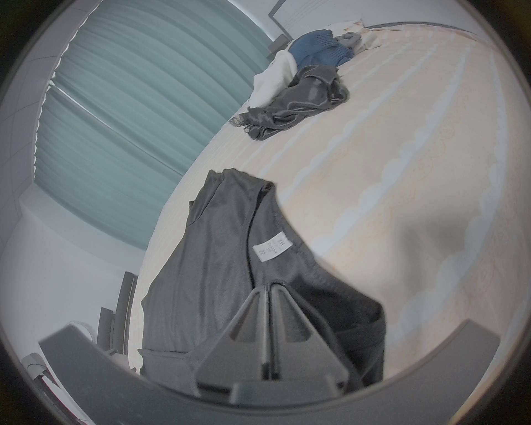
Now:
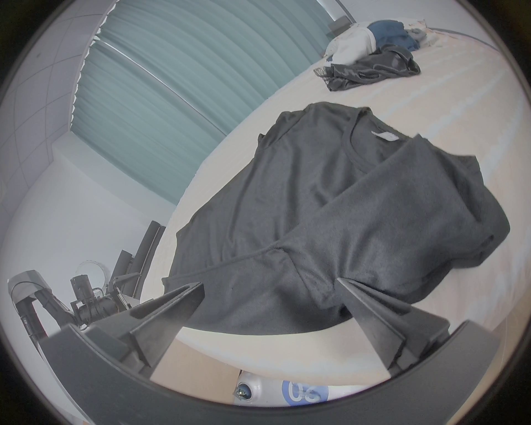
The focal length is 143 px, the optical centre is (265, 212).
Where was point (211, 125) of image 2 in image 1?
[167, 167]
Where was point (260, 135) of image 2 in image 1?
[191, 202]
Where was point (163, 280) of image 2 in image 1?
[139, 351]
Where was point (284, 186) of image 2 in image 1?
[199, 287]
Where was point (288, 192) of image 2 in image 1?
[200, 295]
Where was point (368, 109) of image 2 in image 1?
[270, 184]
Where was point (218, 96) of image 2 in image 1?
[168, 138]
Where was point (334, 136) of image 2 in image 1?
[236, 226]
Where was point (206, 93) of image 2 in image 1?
[157, 137]
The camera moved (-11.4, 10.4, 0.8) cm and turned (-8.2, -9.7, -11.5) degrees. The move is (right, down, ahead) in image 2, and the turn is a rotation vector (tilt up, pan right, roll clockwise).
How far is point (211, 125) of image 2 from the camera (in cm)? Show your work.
Same point in image 1: (167, 167)
Lens distortion: too large to triangulate
Depth by eye ≈ 142.9 cm
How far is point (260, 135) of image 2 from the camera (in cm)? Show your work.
Same point in image 1: (191, 202)
Lens distortion: too large to triangulate
Depth by eye ≈ 37.6 cm
